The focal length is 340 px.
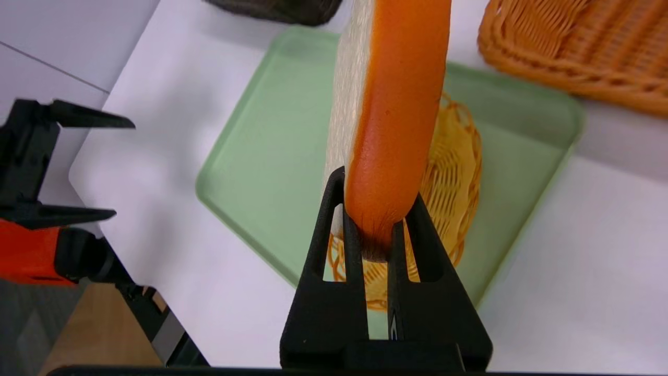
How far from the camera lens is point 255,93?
1.547 ft

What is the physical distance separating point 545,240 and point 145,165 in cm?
58.1

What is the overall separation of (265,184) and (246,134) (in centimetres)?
8.7

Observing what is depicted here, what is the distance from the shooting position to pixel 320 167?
380 mm

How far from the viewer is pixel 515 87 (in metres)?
0.291

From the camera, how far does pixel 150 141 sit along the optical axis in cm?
58.3

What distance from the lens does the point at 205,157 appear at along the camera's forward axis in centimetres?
49.4

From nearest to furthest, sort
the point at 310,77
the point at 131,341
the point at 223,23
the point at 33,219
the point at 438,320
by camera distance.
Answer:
the point at 438,320, the point at 33,219, the point at 310,77, the point at 223,23, the point at 131,341

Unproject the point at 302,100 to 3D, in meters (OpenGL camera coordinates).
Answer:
(-0.043, 0.112, -0.423)

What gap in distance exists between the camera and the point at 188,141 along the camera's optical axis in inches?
20.75

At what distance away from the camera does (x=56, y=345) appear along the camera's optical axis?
209.4cm

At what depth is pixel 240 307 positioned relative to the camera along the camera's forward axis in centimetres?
38.7

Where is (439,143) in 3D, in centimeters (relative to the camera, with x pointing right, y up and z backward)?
(9.2, 4.1, -30.3)

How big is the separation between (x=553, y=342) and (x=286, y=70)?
1.339 ft

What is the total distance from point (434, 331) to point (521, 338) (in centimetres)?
22.7

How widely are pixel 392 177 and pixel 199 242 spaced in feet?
1.366

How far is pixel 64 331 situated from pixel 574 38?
9.205 ft

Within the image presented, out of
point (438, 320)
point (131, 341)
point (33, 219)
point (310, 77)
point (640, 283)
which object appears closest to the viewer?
point (438, 320)

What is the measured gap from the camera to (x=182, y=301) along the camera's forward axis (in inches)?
17.24

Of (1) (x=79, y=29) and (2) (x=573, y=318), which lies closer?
(2) (x=573, y=318)

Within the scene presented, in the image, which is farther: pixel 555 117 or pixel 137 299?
pixel 137 299

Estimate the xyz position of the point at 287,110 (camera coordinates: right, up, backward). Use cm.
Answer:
(-6.2, 10.1, -43.0)

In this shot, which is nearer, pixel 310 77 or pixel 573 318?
pixel 573 318
